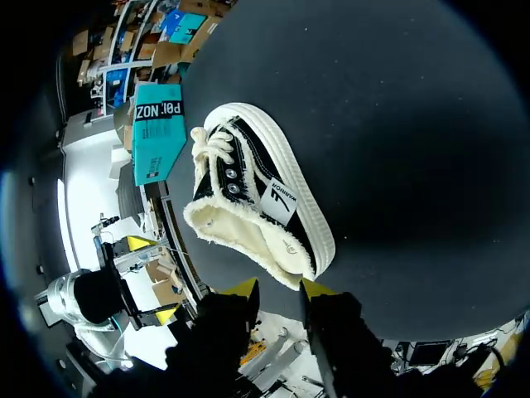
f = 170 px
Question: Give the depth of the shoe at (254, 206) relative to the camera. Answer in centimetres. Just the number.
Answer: 14.6

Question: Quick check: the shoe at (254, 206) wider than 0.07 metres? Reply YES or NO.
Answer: YES

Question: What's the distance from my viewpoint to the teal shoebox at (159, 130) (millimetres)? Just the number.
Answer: 334

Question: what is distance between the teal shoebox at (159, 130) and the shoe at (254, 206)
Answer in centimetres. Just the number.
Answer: 39.1

